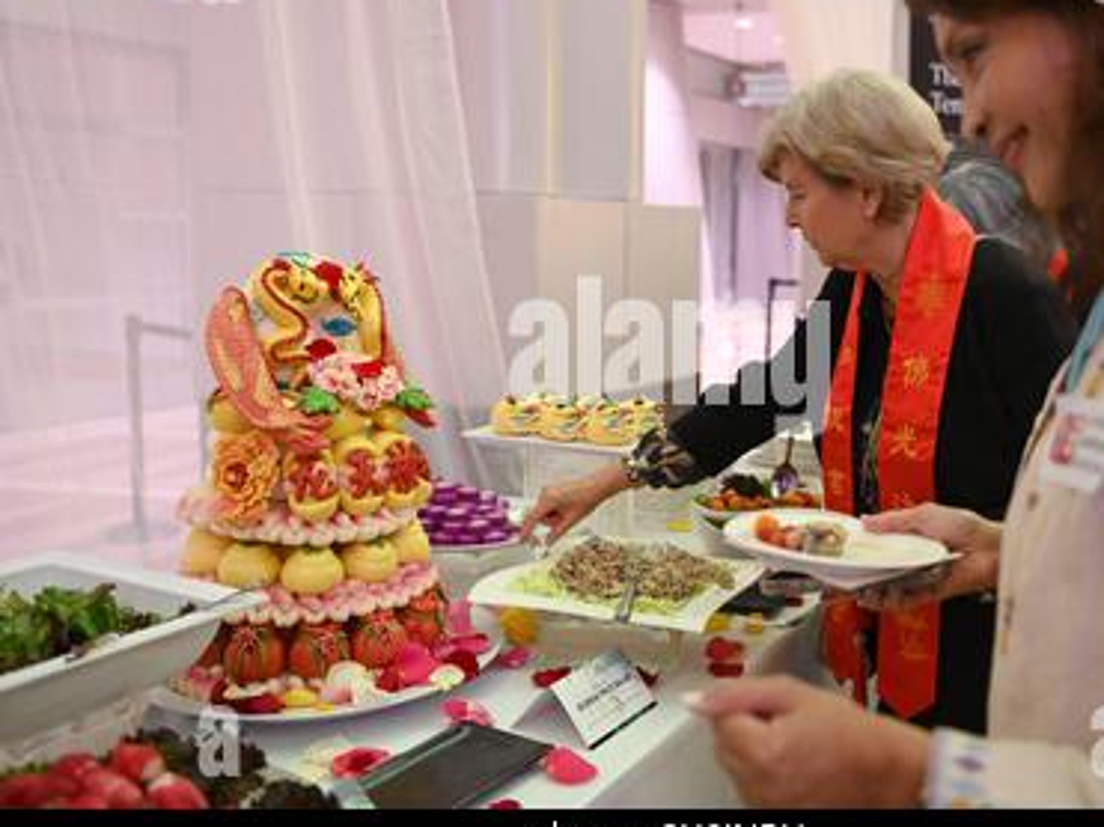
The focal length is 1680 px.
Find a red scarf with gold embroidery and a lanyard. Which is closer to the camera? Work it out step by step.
Red scarf with gold embroidery: pixel (897, 447), depth ~ 238.3 cm
Lanyard: pixel (1099, 322), depth ~ 156.1 cm
Comparison: 156.1 < 238.3
Closer to the camera: lanyard
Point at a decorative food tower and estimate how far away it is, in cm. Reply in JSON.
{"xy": [313, 498], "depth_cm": 209.8}
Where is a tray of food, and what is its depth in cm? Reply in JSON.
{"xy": [623, 584], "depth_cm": 227.8}
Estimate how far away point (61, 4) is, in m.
2.49
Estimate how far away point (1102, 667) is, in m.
1.46
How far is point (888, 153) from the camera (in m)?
2.34
